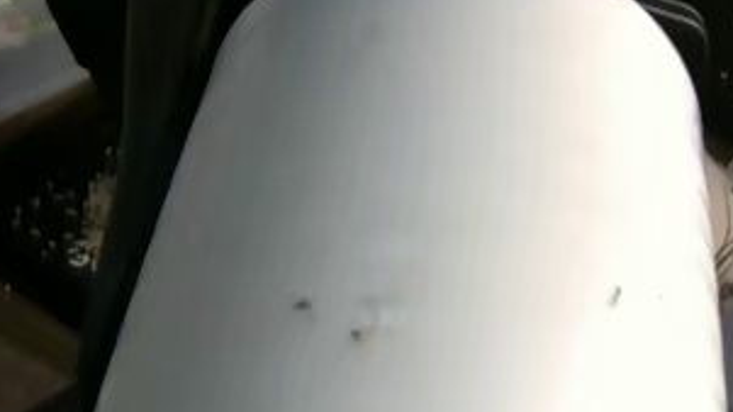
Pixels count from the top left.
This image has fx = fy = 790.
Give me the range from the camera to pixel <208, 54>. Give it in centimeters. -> ~12.3 cm
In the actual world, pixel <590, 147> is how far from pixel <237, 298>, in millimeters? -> ~38 mm
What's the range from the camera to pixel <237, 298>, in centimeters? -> ~7.3 cm
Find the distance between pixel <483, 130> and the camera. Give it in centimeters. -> ~7.8 cm
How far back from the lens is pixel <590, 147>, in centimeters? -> ~8.1 cm
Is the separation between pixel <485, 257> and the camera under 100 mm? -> yes
